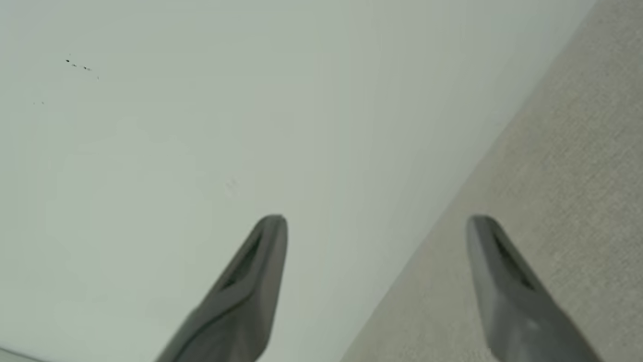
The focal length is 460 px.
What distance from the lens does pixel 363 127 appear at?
651 millimetres

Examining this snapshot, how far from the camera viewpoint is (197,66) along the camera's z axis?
2.136 feet

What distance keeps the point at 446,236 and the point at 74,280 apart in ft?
2.60

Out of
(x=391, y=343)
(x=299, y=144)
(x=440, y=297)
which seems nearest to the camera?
(x=440, y=297)

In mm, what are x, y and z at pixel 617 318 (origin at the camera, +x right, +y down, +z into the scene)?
(140, 65, 195)

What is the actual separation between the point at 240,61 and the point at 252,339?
0.59 metres

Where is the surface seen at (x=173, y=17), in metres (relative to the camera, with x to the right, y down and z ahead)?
(-0.192, -0.215, 0.620)

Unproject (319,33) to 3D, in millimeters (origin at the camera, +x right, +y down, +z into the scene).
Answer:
(-1, -191, 596)

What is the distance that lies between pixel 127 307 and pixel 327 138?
0.59 m

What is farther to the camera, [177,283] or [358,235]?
[177,283]

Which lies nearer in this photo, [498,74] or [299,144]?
[498,74]

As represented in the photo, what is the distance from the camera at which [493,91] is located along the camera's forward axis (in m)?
0.59

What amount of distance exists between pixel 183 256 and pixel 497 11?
0.66 metres

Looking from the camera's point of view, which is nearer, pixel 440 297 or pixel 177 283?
pixel 440 297

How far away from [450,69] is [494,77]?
60 mm

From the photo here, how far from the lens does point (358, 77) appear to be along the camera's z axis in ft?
2.01

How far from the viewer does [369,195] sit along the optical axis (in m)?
0.71

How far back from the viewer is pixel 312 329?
89.7 cm

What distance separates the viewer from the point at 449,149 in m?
0.64

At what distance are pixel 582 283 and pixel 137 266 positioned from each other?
2.689 ft

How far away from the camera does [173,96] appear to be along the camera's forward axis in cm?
68.0

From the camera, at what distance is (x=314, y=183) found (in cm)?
71.4

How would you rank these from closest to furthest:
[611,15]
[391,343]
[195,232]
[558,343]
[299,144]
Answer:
[558,343] → [611,15] → [391,343] → [299,144] → [195,232]
